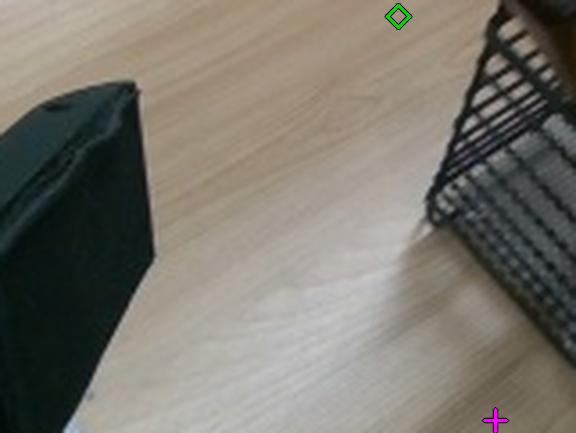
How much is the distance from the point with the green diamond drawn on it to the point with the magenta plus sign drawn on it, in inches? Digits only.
7.7
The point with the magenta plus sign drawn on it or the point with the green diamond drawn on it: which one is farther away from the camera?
point with the green diamond drawn on it
